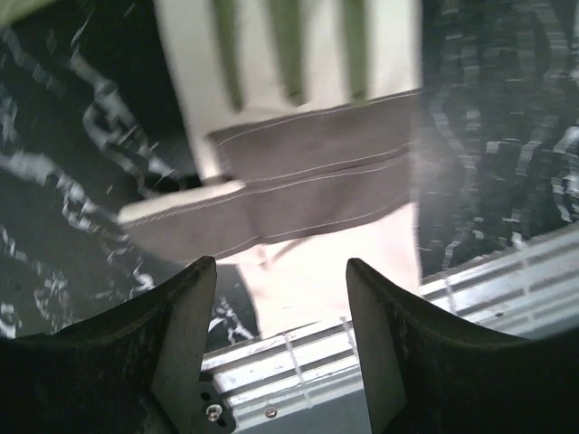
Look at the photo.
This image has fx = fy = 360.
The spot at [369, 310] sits 11 centimetres from the camera.
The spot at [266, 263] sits 24 centimetres from the camera.
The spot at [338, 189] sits 22 centimetres from the camera.
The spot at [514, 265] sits 29 centimetres from the camera.
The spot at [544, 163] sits 25 centimetres from the camera.
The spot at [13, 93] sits 19 centimetres from the camera.
